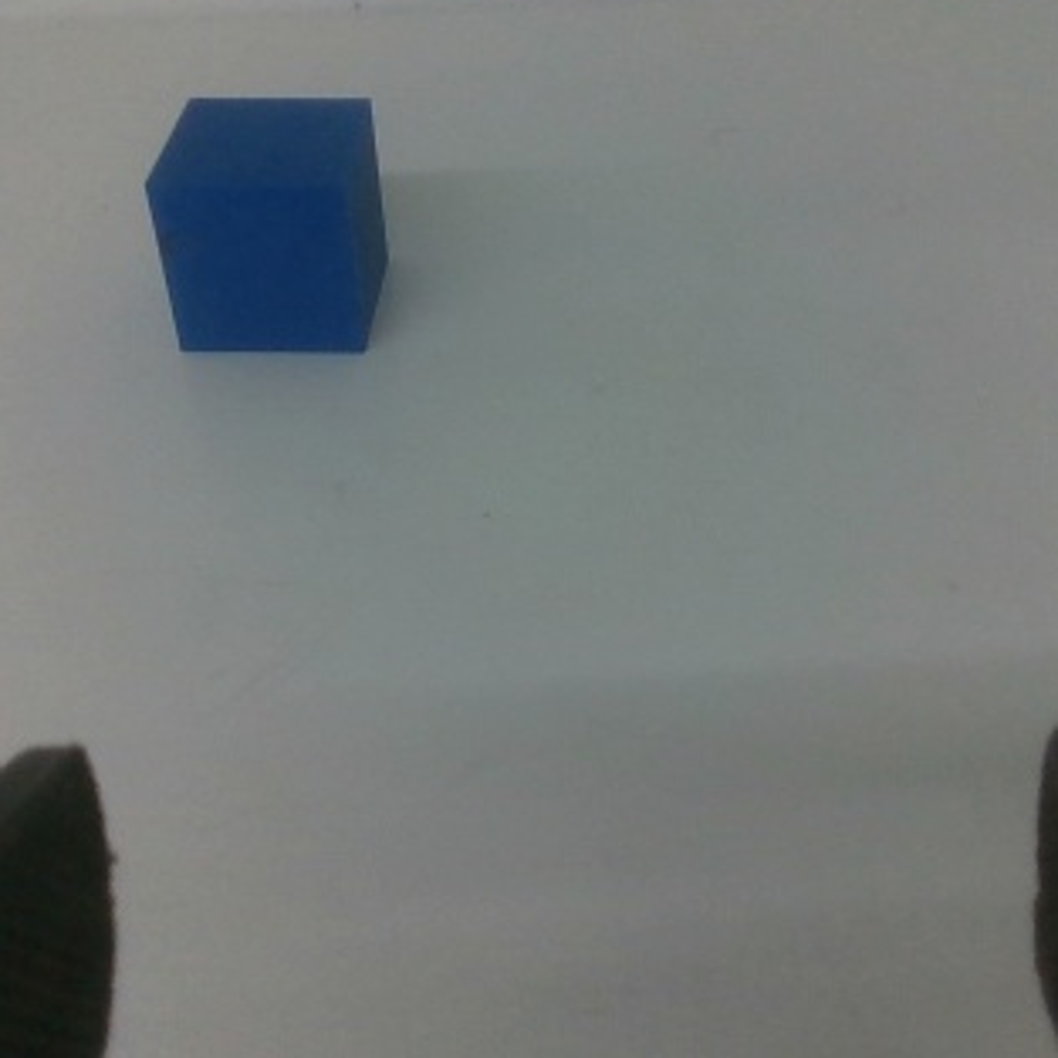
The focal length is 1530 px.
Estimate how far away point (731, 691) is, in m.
0.299
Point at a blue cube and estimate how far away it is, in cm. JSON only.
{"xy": [268, 224], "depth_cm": 37.0}
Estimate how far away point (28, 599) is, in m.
0.328
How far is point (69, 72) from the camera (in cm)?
56.0
